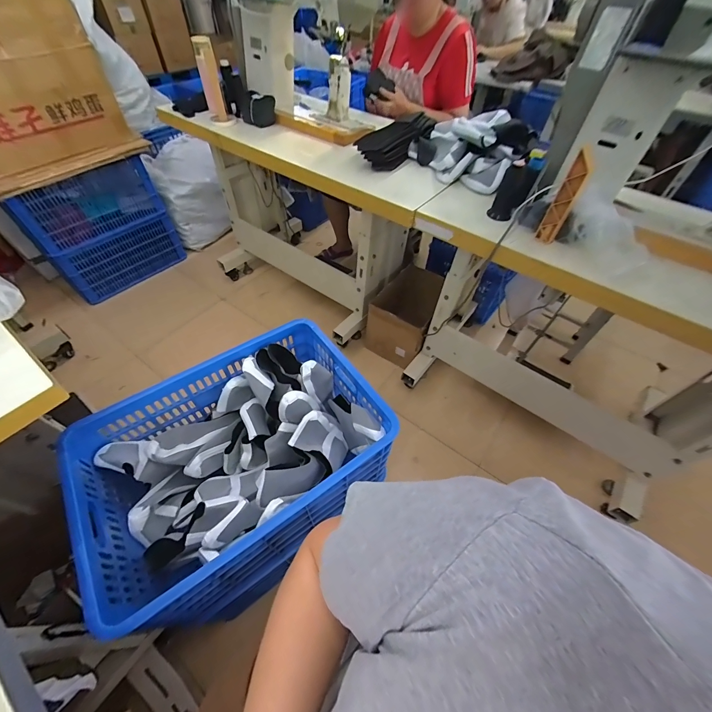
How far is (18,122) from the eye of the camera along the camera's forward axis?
1.189 m

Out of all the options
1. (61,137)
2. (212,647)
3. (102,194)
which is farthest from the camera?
(102,194)

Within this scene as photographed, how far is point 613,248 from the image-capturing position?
729 mm

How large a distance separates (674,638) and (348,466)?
0.582m

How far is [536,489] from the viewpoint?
200 mm

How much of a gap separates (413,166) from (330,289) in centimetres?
62.6

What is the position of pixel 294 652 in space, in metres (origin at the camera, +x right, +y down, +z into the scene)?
(-0.052, 0.248, 0.268)

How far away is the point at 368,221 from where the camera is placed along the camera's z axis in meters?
1.086

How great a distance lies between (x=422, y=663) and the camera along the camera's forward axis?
0.523ft

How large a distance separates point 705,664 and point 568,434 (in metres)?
1.253

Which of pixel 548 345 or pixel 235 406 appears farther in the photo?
pixel 548 345

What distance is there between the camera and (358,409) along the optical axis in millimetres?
751

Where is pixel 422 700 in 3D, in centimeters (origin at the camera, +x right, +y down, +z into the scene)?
(3.3, 17.1, 15.9)

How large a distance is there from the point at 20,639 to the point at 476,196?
129.8cm

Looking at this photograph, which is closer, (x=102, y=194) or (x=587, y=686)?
(x=587, y=686)

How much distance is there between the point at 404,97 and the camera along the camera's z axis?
1234 mm

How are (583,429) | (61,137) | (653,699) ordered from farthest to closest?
(61,137) → (583,429) → (653,699)

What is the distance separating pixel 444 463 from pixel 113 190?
191.6 centimetres

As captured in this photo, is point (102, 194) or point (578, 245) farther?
point (102, 194)

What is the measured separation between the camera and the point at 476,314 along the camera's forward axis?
1615 mm

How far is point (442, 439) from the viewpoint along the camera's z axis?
1407mm

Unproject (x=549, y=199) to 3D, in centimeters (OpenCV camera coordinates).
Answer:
(44.6, -36.0, 73.7)

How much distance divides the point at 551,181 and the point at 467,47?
2.395ft
